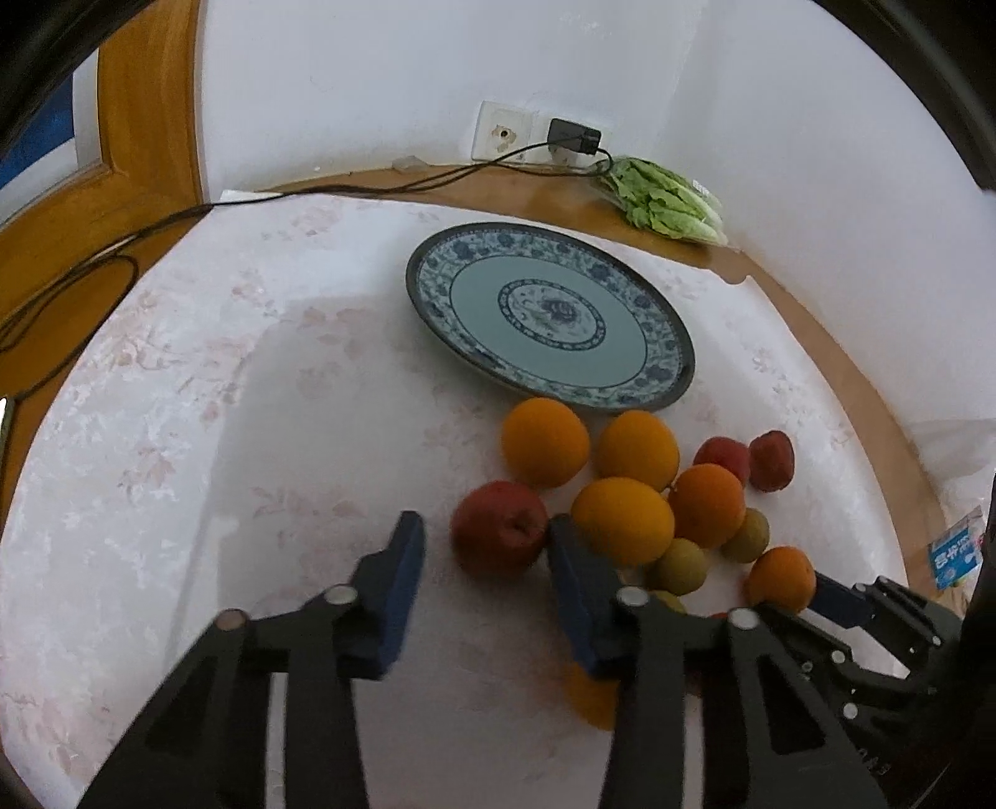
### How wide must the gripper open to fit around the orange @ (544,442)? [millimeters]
33 mm.

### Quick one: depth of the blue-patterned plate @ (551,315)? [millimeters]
214 mm.

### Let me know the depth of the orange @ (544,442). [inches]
5.2 in.

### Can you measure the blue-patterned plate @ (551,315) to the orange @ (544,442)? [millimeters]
109 mm.

